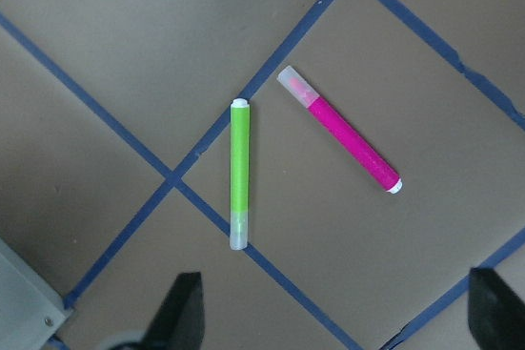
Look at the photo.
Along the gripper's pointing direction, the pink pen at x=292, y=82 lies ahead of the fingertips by 205 millimeters.
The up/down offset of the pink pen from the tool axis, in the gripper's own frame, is 67 millimeters up.
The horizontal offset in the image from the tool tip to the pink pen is 18 millimeters to the left.
